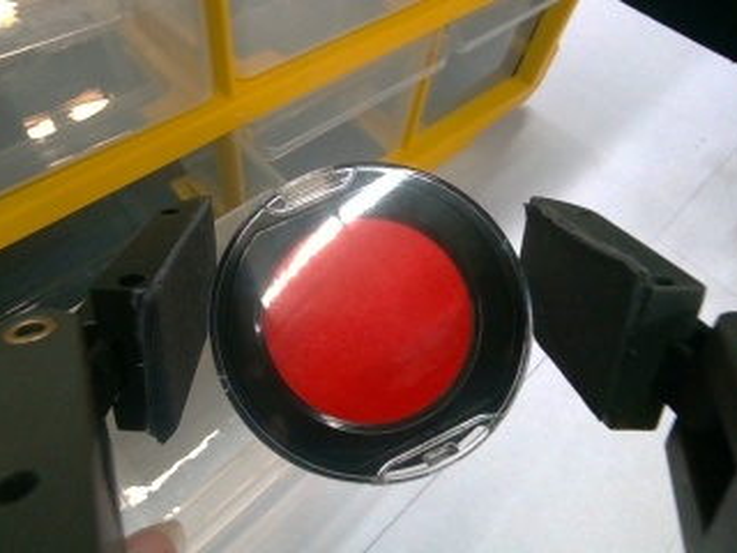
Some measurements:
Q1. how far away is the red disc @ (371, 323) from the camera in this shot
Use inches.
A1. 3.5 inches

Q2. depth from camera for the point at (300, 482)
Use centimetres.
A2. 22.4 centimetres

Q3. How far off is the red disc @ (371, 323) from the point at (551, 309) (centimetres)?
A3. 3.8 centimetres

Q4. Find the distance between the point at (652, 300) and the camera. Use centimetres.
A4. 7.7 centimetres

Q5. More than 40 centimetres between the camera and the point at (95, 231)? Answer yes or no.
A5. no

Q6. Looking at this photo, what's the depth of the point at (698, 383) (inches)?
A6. 3.0 inches

